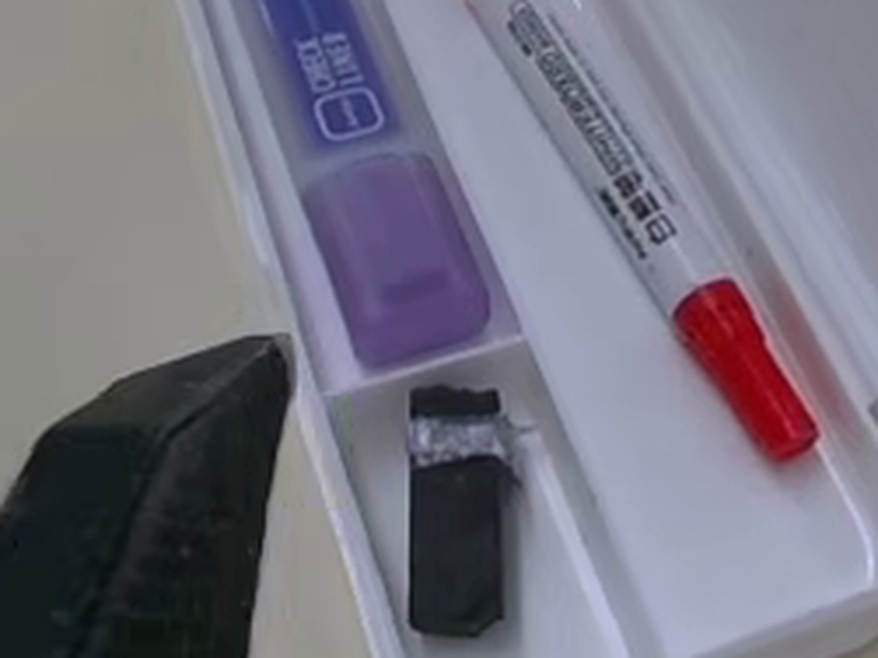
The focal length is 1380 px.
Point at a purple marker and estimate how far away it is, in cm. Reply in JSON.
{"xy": [379, 208], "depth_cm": 26.0}
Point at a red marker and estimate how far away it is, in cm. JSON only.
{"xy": [683, 264], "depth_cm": 25.8}
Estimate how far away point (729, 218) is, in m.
0.273
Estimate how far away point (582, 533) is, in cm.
23.4
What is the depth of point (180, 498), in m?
0.078
